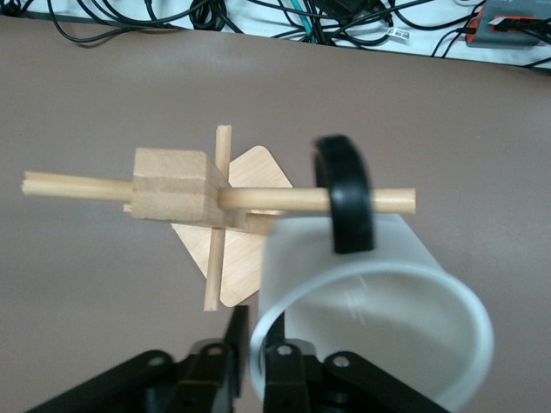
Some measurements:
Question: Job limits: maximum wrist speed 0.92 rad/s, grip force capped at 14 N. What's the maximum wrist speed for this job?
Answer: 0.92 rad/s

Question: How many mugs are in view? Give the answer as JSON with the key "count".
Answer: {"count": 1}

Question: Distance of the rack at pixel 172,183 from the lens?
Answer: 11.9 centimetres

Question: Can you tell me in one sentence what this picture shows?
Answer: A white mug with a black handle hangs from a peg of a light wooden stand on a brownish-grey surface, with black gripper fingers at the bottom and cables along the top.

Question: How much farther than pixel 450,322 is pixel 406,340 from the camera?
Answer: 2.6 centimetres

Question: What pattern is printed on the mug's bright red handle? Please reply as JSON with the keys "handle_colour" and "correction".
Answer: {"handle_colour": "black", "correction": "The mug's handle is black, not red, and no printed pattern is visible on it."}

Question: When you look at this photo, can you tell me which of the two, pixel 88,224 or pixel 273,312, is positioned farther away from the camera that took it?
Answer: Pixel 88,224

